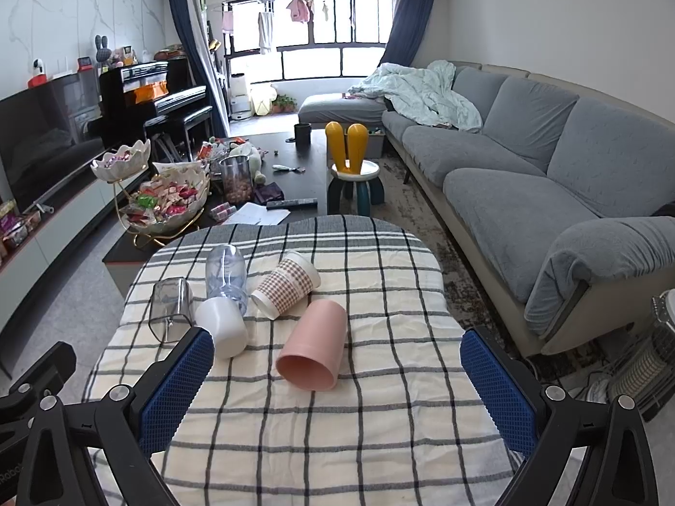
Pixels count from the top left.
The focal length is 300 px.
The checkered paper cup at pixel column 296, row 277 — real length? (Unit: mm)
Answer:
101mm
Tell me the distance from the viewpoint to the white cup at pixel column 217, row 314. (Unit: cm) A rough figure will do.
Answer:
37cm
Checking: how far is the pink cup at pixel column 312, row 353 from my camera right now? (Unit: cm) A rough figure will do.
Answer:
31cm
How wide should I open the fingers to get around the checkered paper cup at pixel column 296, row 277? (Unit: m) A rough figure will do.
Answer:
0.06m
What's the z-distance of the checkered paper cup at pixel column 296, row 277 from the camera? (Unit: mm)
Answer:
435mm
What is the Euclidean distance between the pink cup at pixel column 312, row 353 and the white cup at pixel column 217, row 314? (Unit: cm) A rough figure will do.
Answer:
15cm
